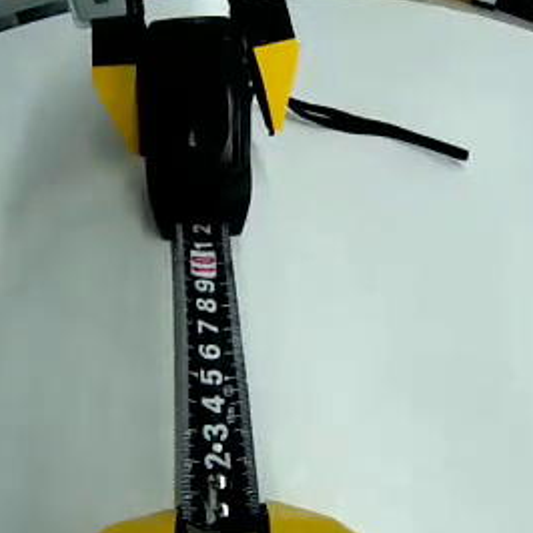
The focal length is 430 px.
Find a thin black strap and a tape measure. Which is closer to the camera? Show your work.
Thin black strap: at (329, 117), depth ≈ 23.8 cm
Tape measure: at (217, 497), depth ≈ 11.8 cm
Compare the depths: 11.8 < 23.8
Closer: tape measure
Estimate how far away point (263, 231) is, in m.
0.19
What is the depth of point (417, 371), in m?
0.15
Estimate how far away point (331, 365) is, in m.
0.15
